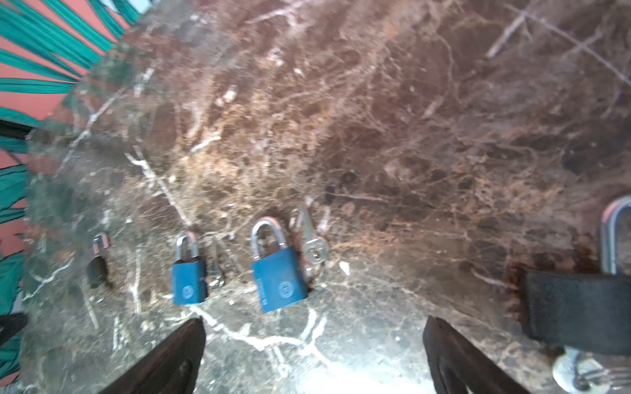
Prompt: Would the small key at <314, 247> have to shift right in the image to move horizontally toward the smaller padlock at <97, 266>?
Response: No

Prompt: If the aim is to nudge the small key at <314, 247> so it ends up nearer the smaller padlock at <97, 266>, should the gripper contact the small key at <314, 247> on its left or right side from the camera's perspective?
Response: Right

Prompt: If a torch held at the camera lights two identical objects, which ends up lit more weakly, the blue padlock at <281, 285> or the smaller padlock at <97, 266>?
Response: The smaller padlock

Prompt: If the arm drove the camera straight at either of the smaller padlock at <97, 266> or the small key at <314, 247> at the same speed, which would leave more time to stop before impact?
Response: The smaller padlock

